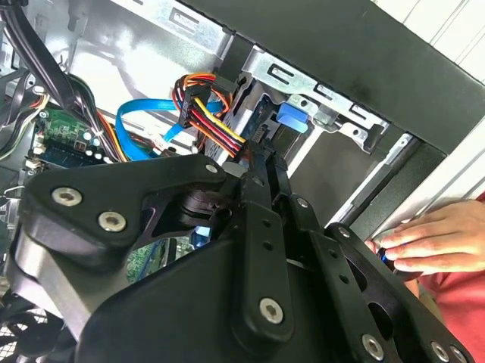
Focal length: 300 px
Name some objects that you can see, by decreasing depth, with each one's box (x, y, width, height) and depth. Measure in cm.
- green circuit board: [127, 244, 32, 39], 40.4 cm
- black cooling fan: [0, 291, 75, 72], 33.2 cm
- green circuit board: [39, 108, 50, 44], 29.6 cm
- black cable bundle: [68, 74, 54, 86], 22.8 cm
- black cable bundle: [4, 70, 26, 56], 21.5 cm
- black cable bundle: [0, 0, 77, 112], 16.1 cm

